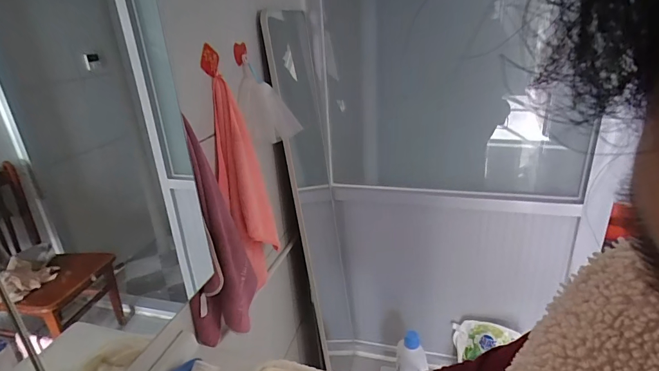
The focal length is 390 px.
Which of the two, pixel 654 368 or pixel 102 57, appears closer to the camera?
pixel 654 368

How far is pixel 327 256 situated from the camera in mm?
1786

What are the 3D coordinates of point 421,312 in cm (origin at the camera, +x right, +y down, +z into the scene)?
(41.8, 57.2, 175.2)

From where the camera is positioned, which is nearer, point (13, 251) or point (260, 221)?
point (260, 221)

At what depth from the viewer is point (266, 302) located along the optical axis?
1288 mm

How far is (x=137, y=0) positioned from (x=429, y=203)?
52.67 inches

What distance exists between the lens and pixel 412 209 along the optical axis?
148.2cm

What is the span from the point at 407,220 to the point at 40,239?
1976 millimetres

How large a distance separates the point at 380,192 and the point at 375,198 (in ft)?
0.112

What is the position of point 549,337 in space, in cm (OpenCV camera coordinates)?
(14.4, 9.9, 25.3)

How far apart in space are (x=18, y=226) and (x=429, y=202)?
2.047 meters

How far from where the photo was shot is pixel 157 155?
68.25 inches

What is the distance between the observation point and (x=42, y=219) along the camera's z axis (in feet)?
7.071

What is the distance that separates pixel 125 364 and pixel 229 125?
500mm

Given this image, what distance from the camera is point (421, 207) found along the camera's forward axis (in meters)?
1.466

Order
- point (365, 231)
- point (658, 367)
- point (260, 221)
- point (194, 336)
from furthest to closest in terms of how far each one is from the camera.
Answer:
point (365, 231) > point (260, 221) > point (194, 336) > point (658, 367)

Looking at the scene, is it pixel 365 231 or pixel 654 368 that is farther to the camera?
pixel 365 231

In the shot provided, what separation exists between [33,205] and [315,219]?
155.3 centimetres

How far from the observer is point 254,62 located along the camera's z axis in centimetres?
95.8

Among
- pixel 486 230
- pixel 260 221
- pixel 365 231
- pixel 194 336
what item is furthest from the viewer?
pixel 365 231

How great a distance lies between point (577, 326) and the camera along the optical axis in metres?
0.240

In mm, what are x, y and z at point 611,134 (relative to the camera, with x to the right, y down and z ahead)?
(915, -166, 1256)

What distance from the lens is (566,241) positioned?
1.388 meters
